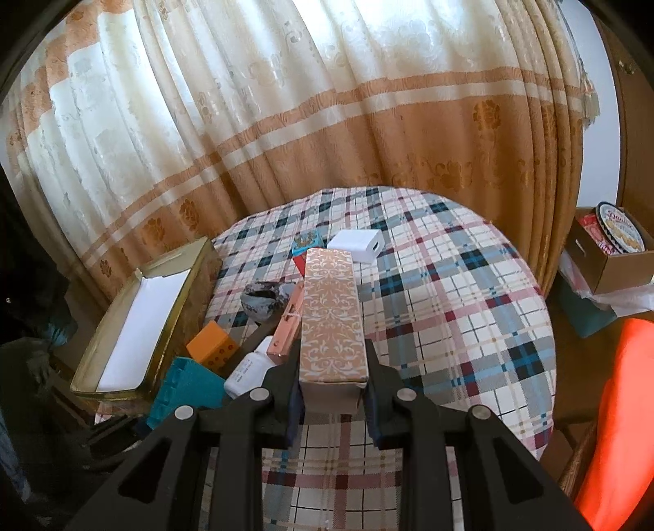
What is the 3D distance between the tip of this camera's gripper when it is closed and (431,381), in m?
0.071

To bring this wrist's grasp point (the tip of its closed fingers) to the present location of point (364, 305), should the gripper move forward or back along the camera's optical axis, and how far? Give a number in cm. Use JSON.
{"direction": "forward", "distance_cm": 9.2}

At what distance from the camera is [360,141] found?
44.4 cm

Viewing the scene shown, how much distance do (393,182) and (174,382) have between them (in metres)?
0.513

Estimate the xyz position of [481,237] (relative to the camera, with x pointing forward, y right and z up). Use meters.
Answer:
(0.218, 0.153, 0.044)

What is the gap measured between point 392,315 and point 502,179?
576mm

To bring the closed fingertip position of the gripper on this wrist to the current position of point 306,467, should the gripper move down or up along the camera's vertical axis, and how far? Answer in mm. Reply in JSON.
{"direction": "down", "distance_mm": 81}

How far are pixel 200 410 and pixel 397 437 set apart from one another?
63mm

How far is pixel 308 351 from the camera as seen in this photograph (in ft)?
0.305

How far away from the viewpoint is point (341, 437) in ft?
0.449

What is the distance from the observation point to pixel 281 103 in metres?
0.394

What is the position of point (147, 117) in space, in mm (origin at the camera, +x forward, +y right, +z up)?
(399, -457, 413)

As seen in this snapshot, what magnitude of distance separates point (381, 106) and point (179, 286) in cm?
49.4

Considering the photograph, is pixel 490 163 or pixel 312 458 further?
pixel 490 163

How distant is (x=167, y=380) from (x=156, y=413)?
0.029 m

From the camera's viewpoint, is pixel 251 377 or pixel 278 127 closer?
pixel 251 377

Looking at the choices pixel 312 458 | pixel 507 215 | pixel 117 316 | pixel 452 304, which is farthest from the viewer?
pixel 507 215

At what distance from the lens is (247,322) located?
0.860ft

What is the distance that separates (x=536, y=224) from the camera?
474 mm

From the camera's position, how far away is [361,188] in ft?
1.353

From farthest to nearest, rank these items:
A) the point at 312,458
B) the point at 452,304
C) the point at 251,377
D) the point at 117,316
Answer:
the point at 117,316
the point at 452,304
the point at 251,377
the point at 312,458

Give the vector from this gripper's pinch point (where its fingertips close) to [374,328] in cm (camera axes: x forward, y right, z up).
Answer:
(6.7, 3.5, -0.1)

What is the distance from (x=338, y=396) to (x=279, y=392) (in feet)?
0.078

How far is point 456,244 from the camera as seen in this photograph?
0.226 meters

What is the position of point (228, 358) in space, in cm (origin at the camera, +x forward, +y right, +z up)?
(19.6, -8.7, -6.6)

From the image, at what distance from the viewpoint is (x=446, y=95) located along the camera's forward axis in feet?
1.246

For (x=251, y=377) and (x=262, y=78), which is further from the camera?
(x=262, y=78)
